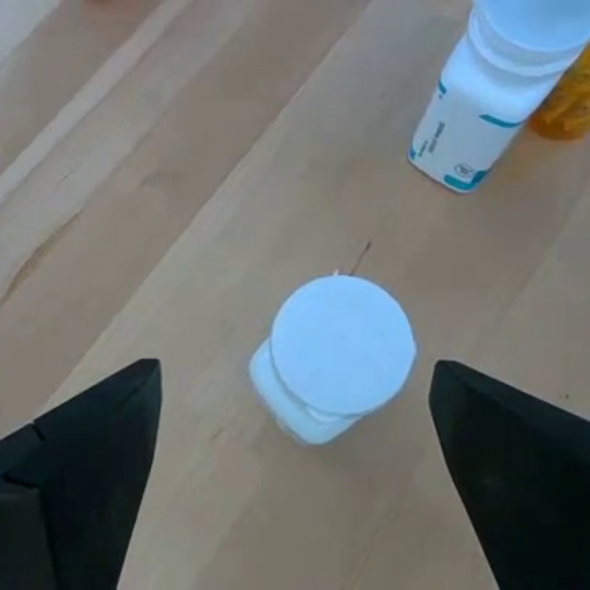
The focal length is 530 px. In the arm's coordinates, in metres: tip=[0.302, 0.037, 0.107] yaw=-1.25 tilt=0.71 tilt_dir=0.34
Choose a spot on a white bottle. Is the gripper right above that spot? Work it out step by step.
White bottle: at (338, 353)
Spot straight below the gripper: (283, 425)
Error right in the image: about 0.014 m
Error up in the image: about 0.017 m
Image right, in the arm's axes = (cos(yaw), sin(yaw)) = (cos(-1.25), sin(-1.25)) = (0.315, -0.949)
Image up, in the arm's axes = (-sin(yaw), cos(yaw)) = (0.949, 0.315)
Move = error right * image right + error up * image up = 0.014 * (0.315, -0.949) + 0.017 * (0.949, 0.315) = (0.021, -0.008) m
Target = tip + move = (0.302, 0.037) + (0.021, -0.008) = (0.323, 0.029) m
Distance to move = sqrt(0.021^2 + (-0.008)^2) = 0.022 m
Lined up (within 0.02 m)? 0.022 >= 0.02, so no
